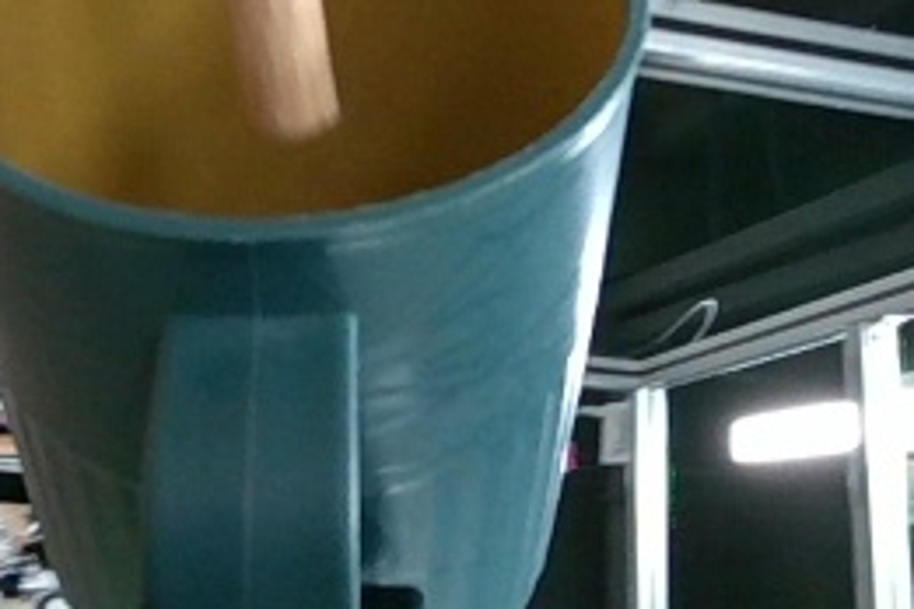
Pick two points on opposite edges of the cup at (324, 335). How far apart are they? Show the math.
Physical size ≈ 6.2 cm
Edge pixels: (19, 432), (603, 248)
Apparent size = √((603 − 19)² + (432 − 248)²) = 612 px
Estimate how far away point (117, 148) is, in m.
0.175
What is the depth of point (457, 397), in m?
0.124
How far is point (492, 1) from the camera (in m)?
0.169
